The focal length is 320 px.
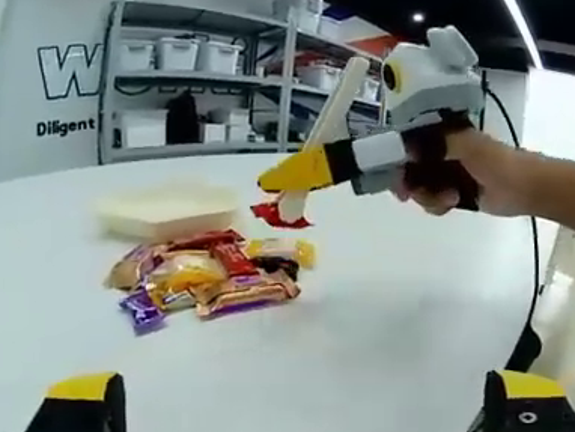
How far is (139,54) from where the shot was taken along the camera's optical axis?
1924 millimetres

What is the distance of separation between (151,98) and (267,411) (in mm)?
2957

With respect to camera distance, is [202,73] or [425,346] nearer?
[425,346]

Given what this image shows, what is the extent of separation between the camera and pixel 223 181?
74.9 centimetres

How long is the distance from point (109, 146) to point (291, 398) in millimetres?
2274

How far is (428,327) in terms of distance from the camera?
0.228m

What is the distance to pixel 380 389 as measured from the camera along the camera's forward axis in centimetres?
16.5

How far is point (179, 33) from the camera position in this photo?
95.68 inches

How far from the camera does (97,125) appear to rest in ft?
7.571

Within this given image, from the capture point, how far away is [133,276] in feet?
0.843

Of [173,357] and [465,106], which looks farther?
[465,106]

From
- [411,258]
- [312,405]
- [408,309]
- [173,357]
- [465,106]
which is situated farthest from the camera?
[411,258]

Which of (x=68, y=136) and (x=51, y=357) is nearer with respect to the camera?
(x=51, y=357)

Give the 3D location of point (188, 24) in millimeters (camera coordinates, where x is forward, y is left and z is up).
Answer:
(2388, 899, 1723)

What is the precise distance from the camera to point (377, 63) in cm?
347.7

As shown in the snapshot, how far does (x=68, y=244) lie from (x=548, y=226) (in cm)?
97.7

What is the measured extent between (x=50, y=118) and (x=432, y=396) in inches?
114.59

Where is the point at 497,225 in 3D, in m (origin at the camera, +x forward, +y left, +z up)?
(0.558, -0.435, -0.012)

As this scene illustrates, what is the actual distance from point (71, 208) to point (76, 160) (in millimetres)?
2315

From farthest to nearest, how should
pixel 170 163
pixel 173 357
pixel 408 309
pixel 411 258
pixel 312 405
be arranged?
pixel 170 163, pixel 411 258, pixel 408 309, pixel 173 357, pixel 312 405

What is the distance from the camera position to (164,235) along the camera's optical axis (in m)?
0.337

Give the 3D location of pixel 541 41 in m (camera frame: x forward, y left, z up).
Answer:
(2.977, -3.604, 2.658)

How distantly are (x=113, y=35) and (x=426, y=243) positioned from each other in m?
2.246
